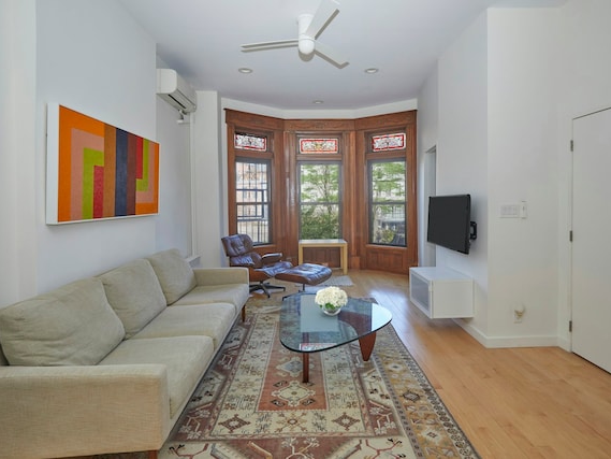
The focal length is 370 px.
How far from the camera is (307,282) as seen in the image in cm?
473

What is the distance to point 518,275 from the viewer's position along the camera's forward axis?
129 inches

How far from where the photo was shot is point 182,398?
6.14 ft

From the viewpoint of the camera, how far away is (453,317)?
358 cm

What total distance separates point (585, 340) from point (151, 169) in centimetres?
401

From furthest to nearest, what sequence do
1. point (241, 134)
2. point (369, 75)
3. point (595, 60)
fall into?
point (241, 134), point (369, 75), point (595, 60)

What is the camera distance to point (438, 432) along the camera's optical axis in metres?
2.04

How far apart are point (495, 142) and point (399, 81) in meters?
2.44

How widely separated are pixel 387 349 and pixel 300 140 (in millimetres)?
4664

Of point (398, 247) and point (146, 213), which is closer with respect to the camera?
point (146, 213)

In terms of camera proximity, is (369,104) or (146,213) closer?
(146,213)

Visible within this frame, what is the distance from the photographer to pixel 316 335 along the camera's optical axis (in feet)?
8.68

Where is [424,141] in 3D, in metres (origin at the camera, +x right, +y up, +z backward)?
(1.80, 1.33, -5.63)

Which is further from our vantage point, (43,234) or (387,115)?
(387,115)

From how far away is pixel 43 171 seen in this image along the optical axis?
7.17 ft

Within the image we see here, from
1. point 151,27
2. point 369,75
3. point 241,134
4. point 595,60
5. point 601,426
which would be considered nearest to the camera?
point 601,426

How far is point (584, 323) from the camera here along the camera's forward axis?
2.99 metres

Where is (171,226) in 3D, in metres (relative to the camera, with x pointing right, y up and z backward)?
(-1.62, 0.04, -4.51)

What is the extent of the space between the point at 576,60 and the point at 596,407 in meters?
2.61

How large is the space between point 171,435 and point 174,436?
22mm

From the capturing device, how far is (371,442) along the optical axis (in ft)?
6.46

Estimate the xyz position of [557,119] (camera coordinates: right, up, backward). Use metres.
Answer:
(2.18, 0.95, -3.23)

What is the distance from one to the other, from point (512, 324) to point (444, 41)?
2905 mm
